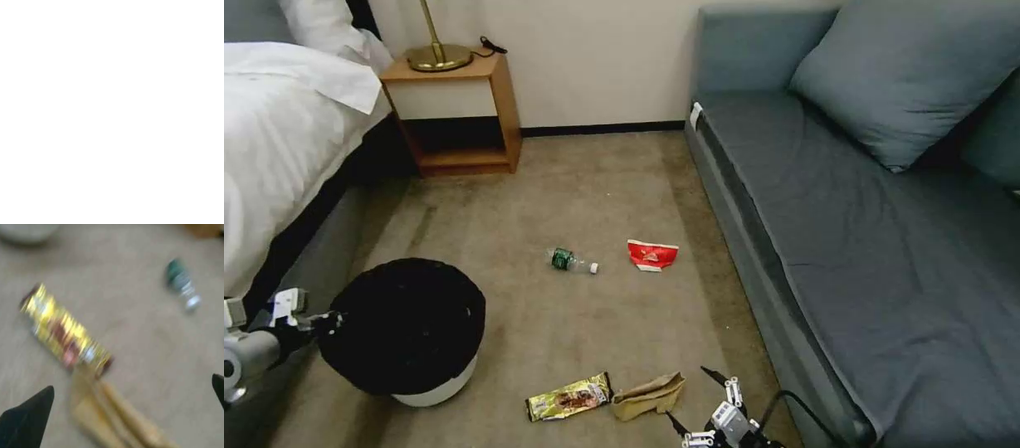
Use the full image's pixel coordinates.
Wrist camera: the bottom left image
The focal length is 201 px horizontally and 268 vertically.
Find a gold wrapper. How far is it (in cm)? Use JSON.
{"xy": [64, 330], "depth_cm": 39.4}
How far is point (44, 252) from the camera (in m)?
0.571
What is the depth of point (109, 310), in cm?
50.7
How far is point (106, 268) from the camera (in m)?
0.627
